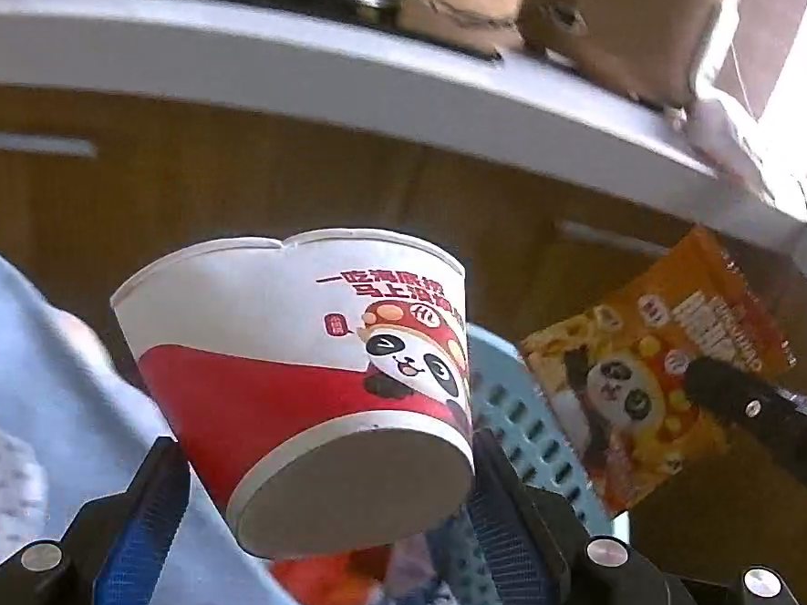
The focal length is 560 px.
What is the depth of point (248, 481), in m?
0.094
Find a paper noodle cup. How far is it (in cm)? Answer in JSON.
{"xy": [319, 383], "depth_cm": 9.9}
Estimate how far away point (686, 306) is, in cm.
19.1
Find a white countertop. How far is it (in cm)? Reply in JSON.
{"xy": [146, 41], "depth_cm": 30.1}
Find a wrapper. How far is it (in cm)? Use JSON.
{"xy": [647, 378], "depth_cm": 19.5}
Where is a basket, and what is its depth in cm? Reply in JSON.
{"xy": [538, 442], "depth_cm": 38.9}
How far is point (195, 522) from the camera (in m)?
0.195
